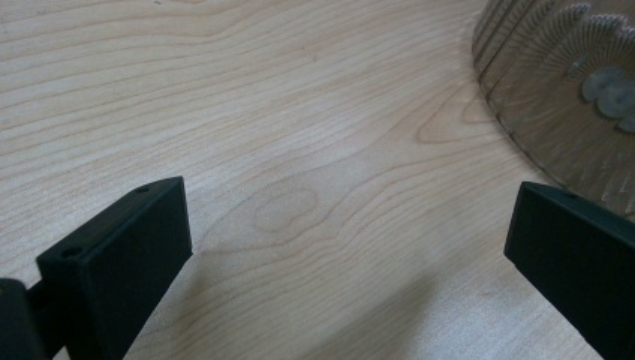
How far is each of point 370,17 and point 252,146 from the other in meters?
0.11

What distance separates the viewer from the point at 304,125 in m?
0.14

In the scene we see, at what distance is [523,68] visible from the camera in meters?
0.14

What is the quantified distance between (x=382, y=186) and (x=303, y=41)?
3.36 inches

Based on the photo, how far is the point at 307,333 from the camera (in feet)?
0.33

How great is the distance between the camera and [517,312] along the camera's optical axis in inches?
4.37

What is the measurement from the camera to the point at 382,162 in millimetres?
133

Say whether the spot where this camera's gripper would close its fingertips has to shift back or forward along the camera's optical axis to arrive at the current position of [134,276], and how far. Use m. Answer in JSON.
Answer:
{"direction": "back", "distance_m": 0.049}

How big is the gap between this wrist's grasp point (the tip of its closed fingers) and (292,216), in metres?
0.02

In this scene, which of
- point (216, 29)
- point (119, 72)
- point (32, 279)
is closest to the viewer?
point (32, 279)

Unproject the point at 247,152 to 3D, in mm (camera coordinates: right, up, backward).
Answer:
(-27, 11, -126)

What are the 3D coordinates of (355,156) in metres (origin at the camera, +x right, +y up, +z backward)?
(0.015, 0.010, -0.132)

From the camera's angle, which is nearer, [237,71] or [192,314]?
[192,314]

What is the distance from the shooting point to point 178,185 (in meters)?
0.08

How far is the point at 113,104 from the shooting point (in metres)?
0.13

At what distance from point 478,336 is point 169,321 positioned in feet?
0.32

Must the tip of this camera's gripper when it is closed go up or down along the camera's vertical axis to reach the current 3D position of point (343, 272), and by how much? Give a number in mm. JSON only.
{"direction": "down", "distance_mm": 23}

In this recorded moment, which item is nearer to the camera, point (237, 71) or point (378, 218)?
point (378, 218)

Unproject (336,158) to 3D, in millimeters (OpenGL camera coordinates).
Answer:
(7, 9, -131)

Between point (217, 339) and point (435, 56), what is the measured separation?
162 mm

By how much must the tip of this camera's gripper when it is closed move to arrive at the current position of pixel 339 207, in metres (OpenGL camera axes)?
(-0.002, -0.003, -0.007)

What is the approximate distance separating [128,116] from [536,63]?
0.543 ft

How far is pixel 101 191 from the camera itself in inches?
4.35

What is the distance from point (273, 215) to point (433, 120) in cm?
8.5

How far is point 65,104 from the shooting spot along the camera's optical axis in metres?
0.12

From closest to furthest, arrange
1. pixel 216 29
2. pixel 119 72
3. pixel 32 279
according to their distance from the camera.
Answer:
pixel 32 279, pixel 119 72, pixel 216 29
